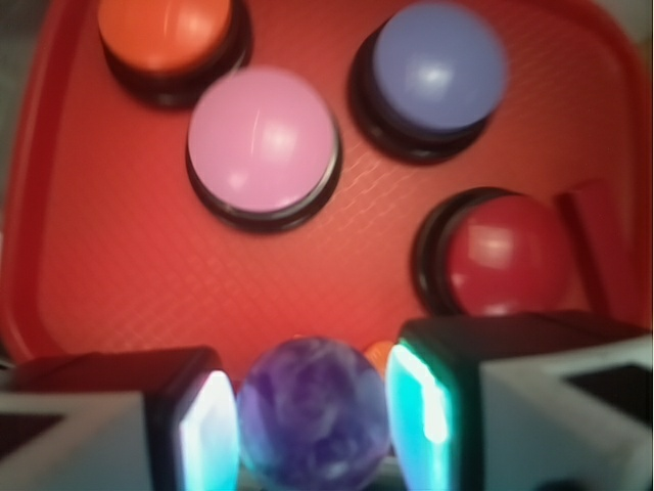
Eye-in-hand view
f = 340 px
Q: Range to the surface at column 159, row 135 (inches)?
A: It's 7.5 inches away.
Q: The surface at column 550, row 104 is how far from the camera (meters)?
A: I'd say 0.206 meters.
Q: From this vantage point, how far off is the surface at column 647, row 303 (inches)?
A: The depth is 7.8 inches.
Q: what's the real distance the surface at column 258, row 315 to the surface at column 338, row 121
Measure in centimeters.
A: Roughly 12.2 centimeters.
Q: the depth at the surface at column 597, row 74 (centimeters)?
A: The camera is 21.1 centimeters from the surface at column 597, row 74.
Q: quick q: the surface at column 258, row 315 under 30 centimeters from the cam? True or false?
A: True.
